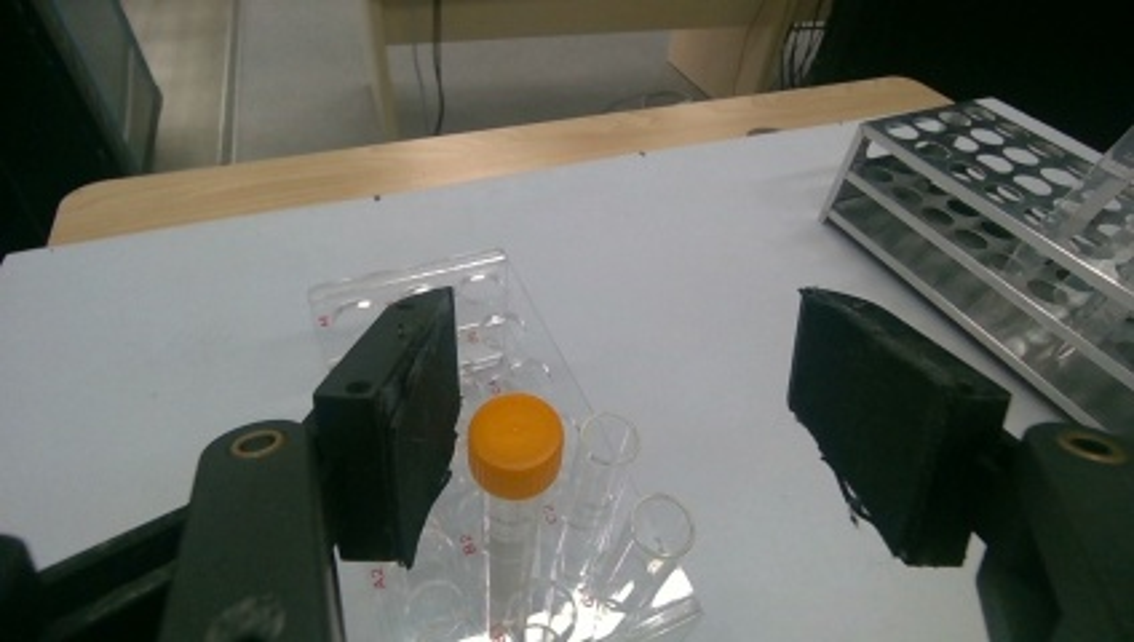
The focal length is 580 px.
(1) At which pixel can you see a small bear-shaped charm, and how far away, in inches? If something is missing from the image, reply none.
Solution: none
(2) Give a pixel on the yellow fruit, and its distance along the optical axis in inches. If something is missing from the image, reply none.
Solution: none
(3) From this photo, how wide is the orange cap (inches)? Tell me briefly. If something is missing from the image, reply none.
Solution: roughly 0.8 inches
